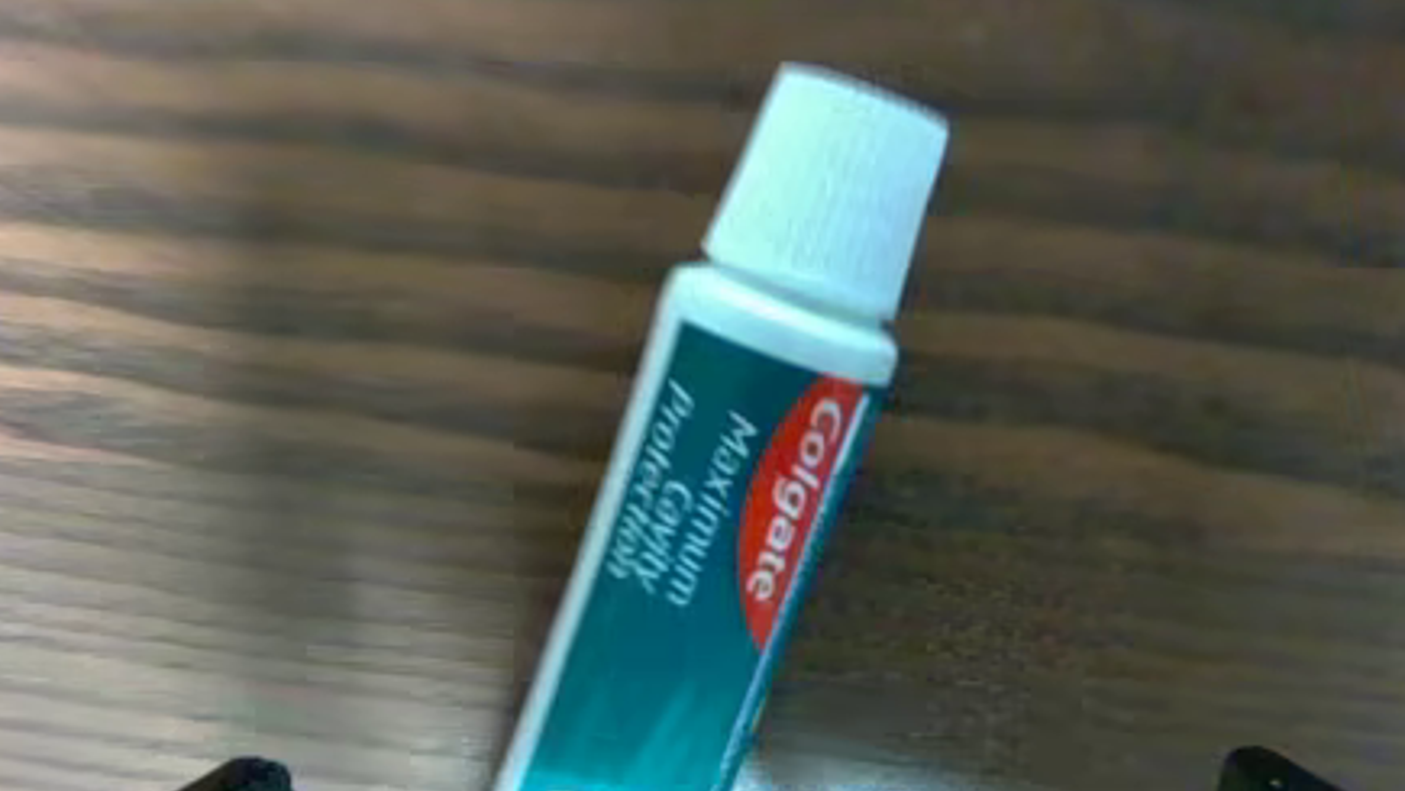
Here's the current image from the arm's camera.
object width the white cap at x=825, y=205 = 0.6 inches
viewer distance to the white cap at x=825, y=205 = 3.5 inches
